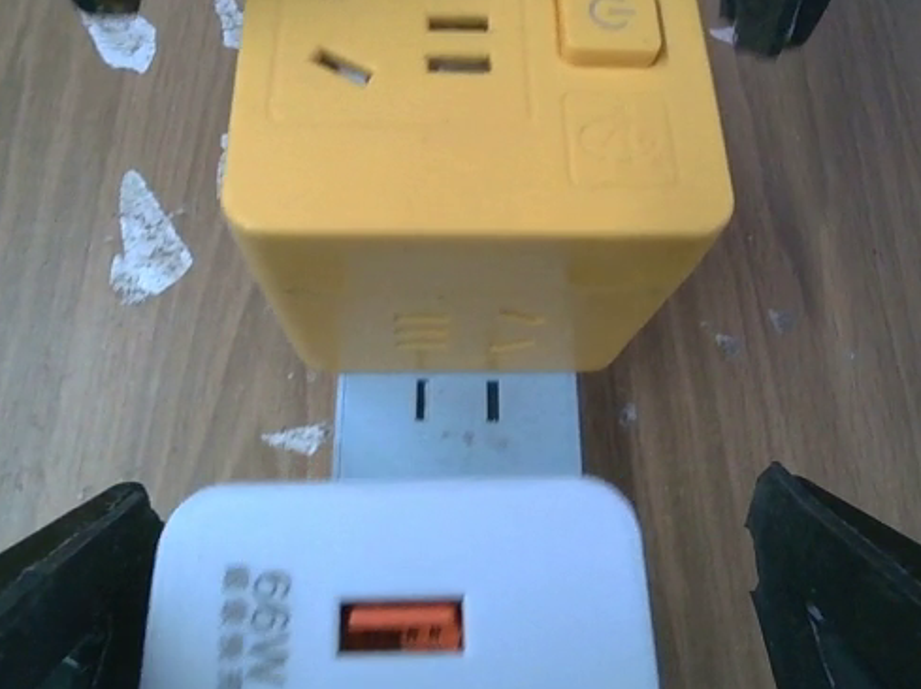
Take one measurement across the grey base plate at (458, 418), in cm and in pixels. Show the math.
Real span: about 4.4 cm
Edge pixels: (333, 428), (580, 423)
Span in pixels = sqrt((580 - 333)^2 + (428 - 423)^2) = 247 px
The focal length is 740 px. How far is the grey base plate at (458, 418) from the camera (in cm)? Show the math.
Depth = focal length * real span / span in pixels = 740 * 4.4 / 247 = 13.2 cm
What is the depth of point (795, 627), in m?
0.083
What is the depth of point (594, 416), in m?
0.160
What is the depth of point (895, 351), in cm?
17.0
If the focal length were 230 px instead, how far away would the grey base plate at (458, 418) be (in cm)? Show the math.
Depth = focal length * real span / span in pixels = 230 * 4.4 / 247 = 4.1 cm
